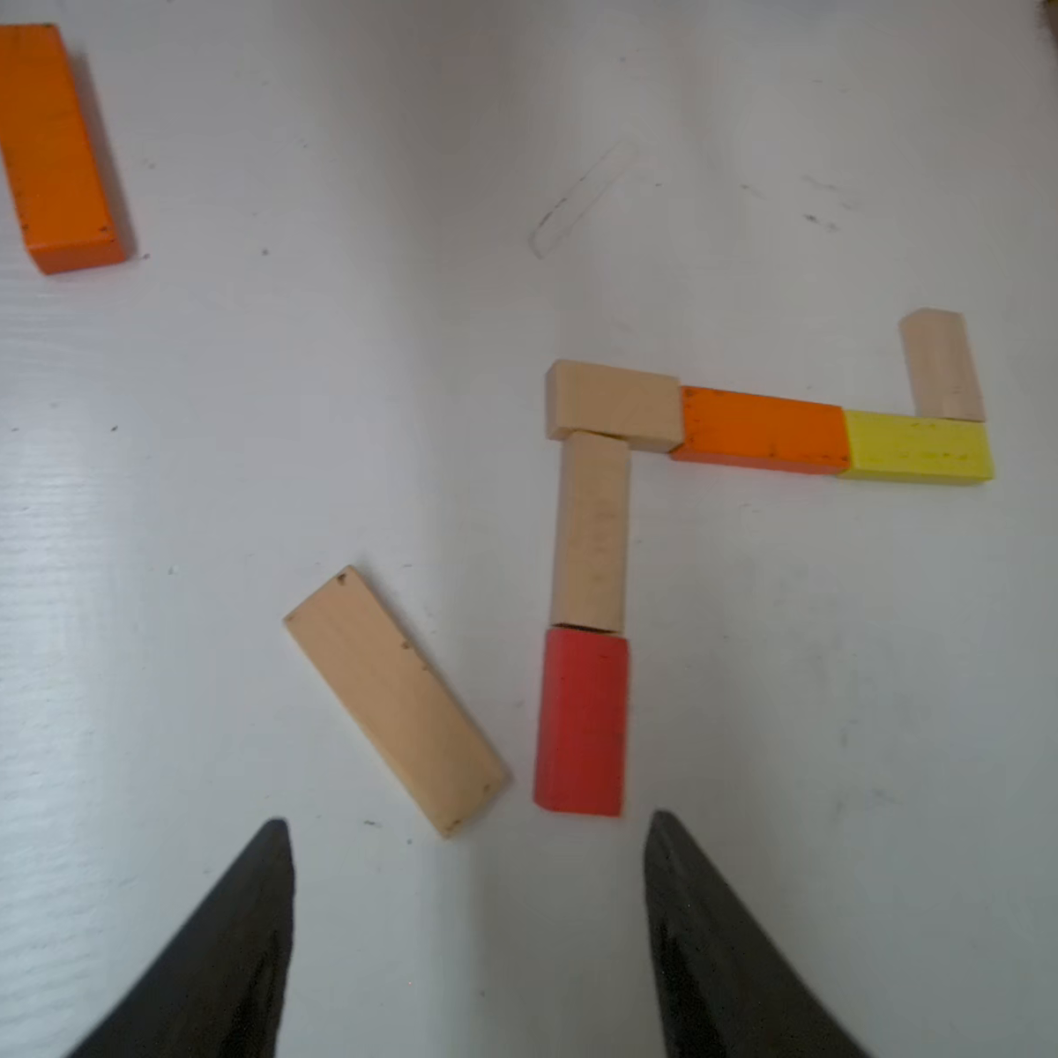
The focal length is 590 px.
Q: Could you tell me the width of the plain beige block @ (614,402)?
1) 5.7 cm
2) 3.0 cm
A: 2)
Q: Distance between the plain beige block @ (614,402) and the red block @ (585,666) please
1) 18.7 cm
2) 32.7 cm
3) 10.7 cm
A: 3)
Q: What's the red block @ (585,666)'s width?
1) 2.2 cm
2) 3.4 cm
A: 2)
